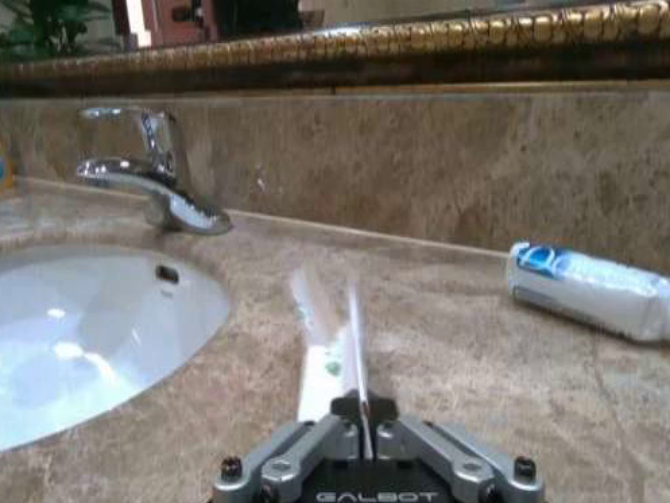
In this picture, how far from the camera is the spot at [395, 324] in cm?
33.8cm
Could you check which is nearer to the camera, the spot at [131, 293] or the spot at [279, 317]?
the spot at [279, 317]
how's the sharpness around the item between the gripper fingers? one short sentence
It's blurry there, especially toward the far end.
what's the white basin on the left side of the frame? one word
sink
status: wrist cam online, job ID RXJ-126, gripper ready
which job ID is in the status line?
Job ID RXJ-126
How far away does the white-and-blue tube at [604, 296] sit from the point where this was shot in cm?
29.1cm
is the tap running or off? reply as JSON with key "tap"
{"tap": "off"}
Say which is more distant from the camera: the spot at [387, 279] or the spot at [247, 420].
the spot at [387, 279]
